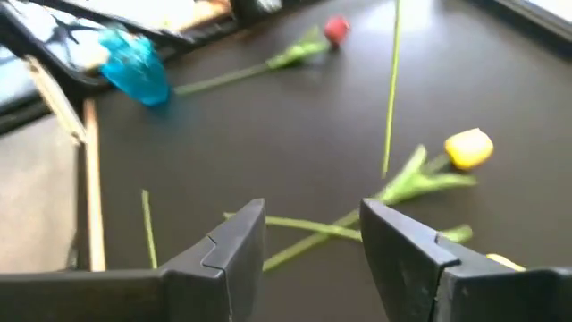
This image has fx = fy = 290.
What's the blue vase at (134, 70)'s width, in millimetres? About 87 millimetres across.
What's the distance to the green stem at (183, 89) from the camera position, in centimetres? I'd say 52.5 centimetres.
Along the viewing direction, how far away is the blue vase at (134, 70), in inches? 17.8 inches or so.
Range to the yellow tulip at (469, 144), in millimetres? The camera is 339 millimetres from the yellow tulip at (469, 144).
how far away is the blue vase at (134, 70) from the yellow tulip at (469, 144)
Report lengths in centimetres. Somewhere around 48.5 centimetres.
